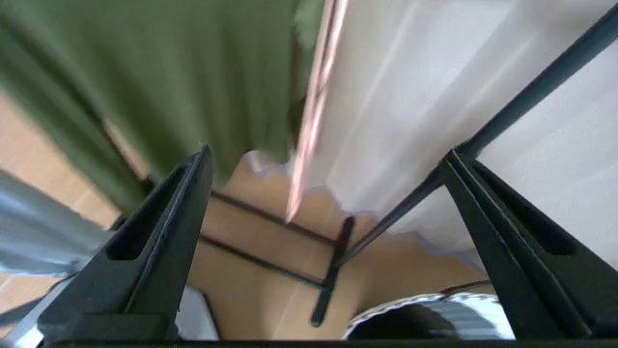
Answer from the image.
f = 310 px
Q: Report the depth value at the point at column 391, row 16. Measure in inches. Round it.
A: Close to 23 in.
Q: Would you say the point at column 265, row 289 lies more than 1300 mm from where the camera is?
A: no
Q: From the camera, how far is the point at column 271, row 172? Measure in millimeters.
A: Close to 1156 mm.
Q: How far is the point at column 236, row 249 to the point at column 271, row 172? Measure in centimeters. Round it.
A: The distance is about 30 cm.
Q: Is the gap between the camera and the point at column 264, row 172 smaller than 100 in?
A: yes
